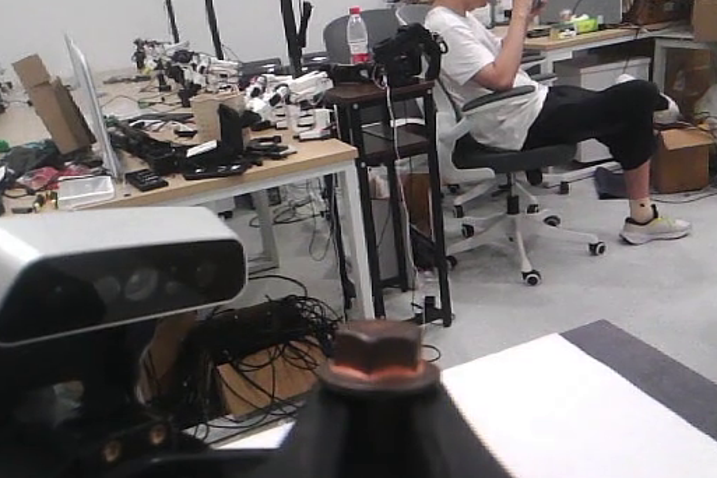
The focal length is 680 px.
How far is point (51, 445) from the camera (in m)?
0.184
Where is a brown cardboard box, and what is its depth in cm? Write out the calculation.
Position in the image: (681, 155)
Edges: (682, 129), (682, 190)
Size in the image = 190 - 129 = 61 px
Actual size ≈ 28.6 cm
Depth = focal length * actual size / size in the image = 680 * 28.6 / 61 = 318.8 cm
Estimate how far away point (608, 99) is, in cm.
243.4
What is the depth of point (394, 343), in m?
0.110
